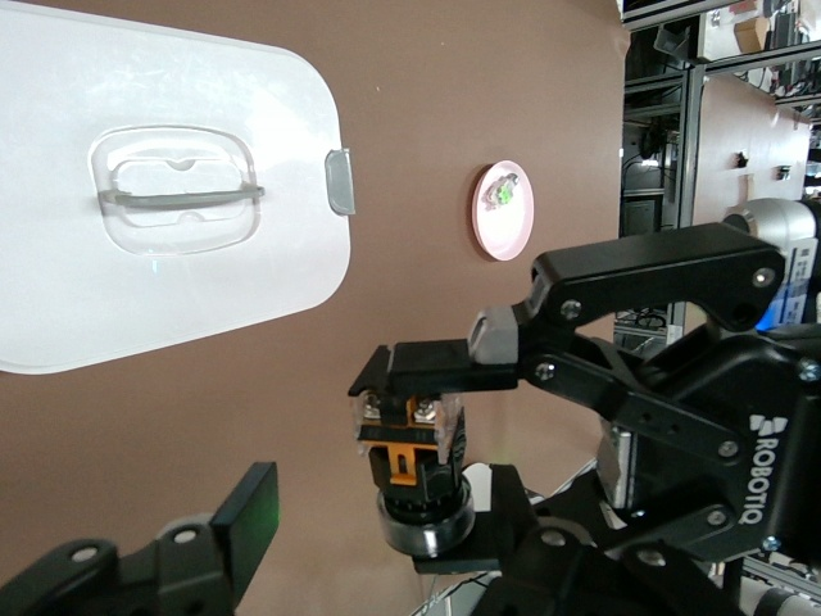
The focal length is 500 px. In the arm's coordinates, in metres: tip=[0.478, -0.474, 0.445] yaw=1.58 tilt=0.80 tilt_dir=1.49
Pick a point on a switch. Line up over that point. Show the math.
Switch: at (411, 442)
Going straight down, the gripper lands at: (383, 501)
Offset right in the picture: about -0.005 m (measured parallel to the ground, though from here the point appears right of the landing spot)
Offset up in the picture: about 0.028 m
Picture right, in the arm's axes = (cos(yaw), sin(yaw)) = (cos(1.58), sin(1.58)) = (-0.009, 1.000)
Picture up, in the arm's axes = (-sin(yaw), cos(yaw)) = (-1.000, -0.009)
Move = offset right * picture right + offset up * picture up = -0.005 * (-0.009, 1.000) + 0.028 * (-1.000, -0.009) = (-0.028, -0.005) m
New position = tip + move = (0.478, -0.474) + (-0.028, -0.005) = (0.450, -0.479) m
Distance to move = sqrt((-0.028)^2 + (-0.005)^2) = 0.028 m
Lined up before moving (within 0.02 m)? 0.028 >= 0.02, so no
